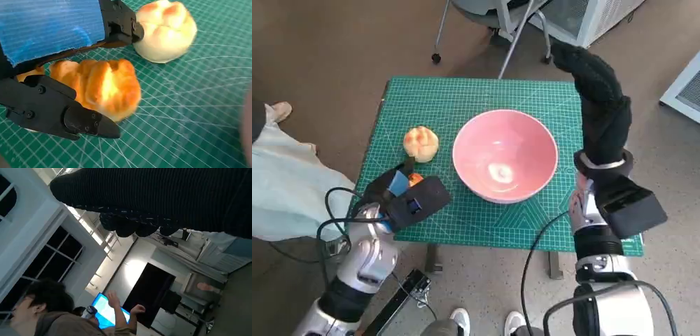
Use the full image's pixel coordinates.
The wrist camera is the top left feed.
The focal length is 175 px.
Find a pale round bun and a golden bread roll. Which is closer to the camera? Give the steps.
Pale round bun: pixel (165, 30), depth ≈ 17.0 cm
Golden bread roll: pixel (100, 87), depth ≈ 13.2 cm
Compare the depths: 13.2 < 17.0
Closer to the camera: golden bread roll
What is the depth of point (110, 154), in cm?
14.2
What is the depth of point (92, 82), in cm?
13.6
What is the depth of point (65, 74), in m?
0.146
